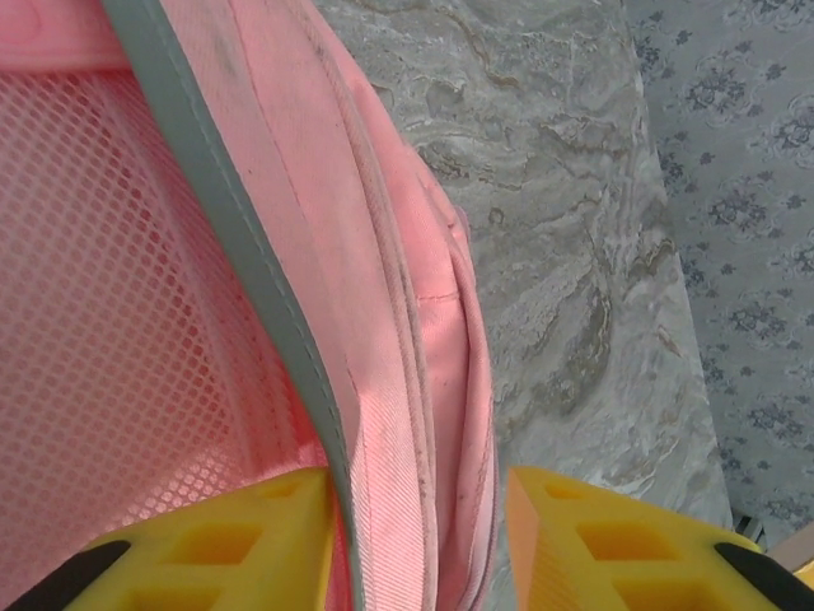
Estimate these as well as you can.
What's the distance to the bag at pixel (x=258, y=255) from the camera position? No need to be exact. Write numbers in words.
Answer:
eight centimetres
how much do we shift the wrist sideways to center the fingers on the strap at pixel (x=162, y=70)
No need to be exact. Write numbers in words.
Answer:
four centimetres to the left
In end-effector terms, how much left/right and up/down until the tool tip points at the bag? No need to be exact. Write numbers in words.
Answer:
three centimetres to the left / four centimetres up
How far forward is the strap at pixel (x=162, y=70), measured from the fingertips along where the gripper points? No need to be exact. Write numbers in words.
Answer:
two centimetres
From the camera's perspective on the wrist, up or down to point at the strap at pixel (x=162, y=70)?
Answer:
up
